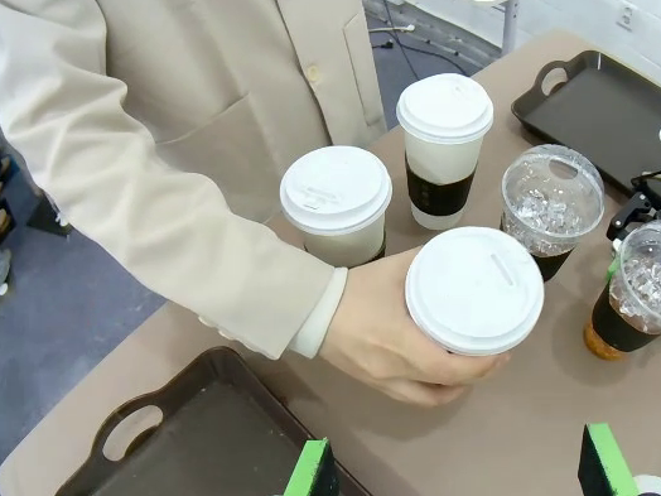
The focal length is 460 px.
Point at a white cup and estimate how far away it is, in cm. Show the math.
Position in the image: (474, 283)
Edges: (405, 291), (543, 291)
Span in the image = 543 - 405 = 138 px
True span ≈ 9.6 cm
Distance = focal length * true span / span in the image = 460 * 9.6 / 138 = 32.0 cm
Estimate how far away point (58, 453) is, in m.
0.409
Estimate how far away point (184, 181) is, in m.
0.322
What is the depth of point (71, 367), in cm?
139.0
